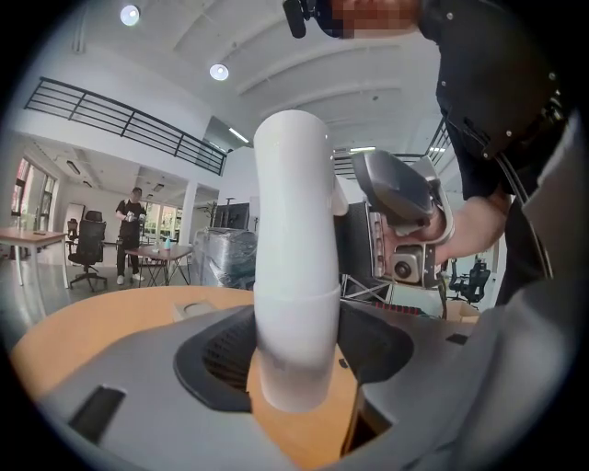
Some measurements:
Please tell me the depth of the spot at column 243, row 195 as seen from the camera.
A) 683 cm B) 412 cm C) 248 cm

B

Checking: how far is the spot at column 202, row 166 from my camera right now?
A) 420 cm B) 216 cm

A

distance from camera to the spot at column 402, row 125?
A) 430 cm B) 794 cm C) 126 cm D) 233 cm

A

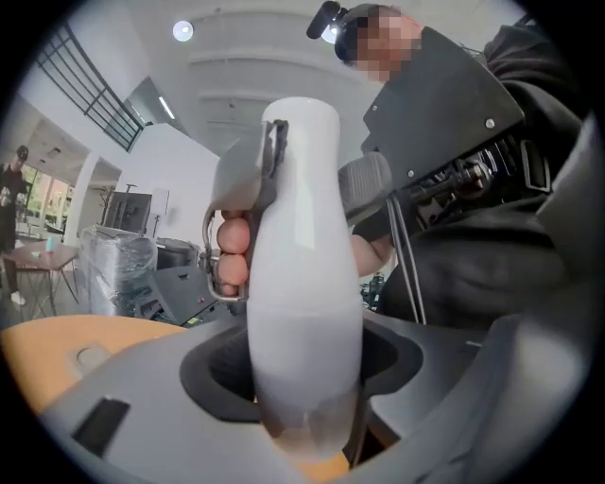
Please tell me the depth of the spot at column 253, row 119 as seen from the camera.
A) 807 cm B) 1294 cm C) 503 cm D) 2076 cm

C

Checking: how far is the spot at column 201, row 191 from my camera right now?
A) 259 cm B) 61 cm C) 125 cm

A

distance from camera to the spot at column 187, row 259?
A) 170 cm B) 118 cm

A

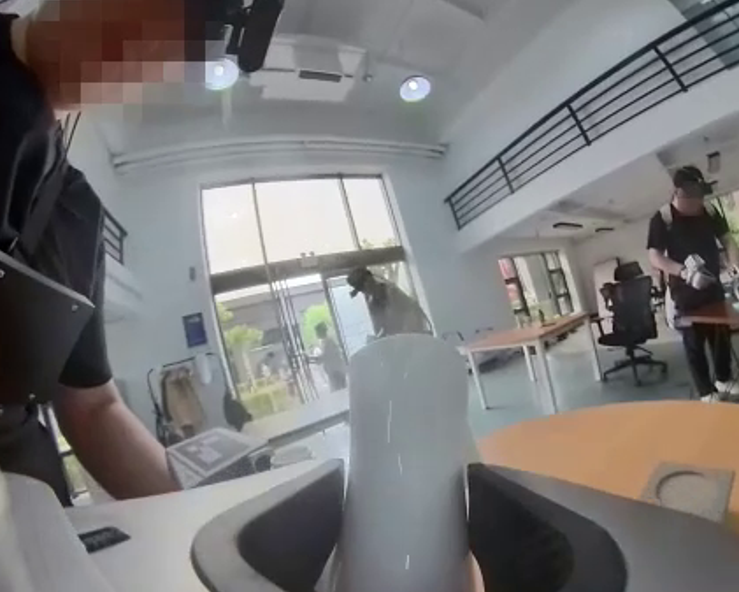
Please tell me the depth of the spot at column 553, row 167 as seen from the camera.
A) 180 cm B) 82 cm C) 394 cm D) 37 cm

C

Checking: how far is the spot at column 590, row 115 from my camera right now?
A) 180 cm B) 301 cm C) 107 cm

B

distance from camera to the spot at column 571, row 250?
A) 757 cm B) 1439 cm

A

